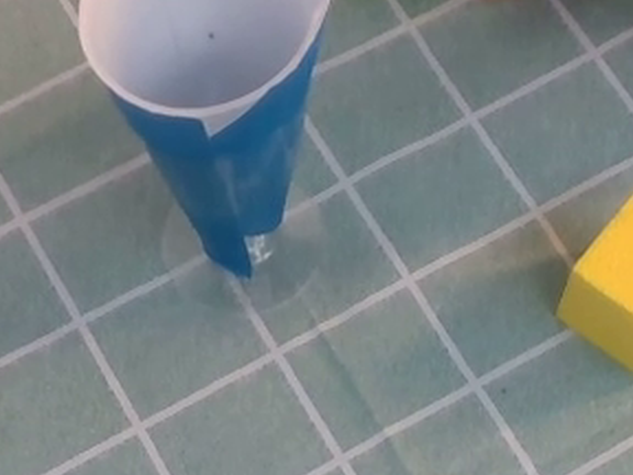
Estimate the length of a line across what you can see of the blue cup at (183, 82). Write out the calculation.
Actual span ≈ 5.4 cm
Edges: (88, 62), (305, 108)
Apparent span = sqrt((305 - 88)^2 + (108 - 62)^2) = 222 px
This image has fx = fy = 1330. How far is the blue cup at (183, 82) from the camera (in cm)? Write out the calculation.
Depth = focal length * actual span / apparent span = 1330 * 5.4 / 222 = 32.4 cm
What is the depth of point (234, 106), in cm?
31.1
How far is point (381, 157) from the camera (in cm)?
43.3
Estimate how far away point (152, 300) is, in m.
0.424
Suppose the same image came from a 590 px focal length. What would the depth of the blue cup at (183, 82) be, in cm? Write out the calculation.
Depth = focal length * actual span / apparent span = 590 * 5.4 / 222 = 14.4 cm
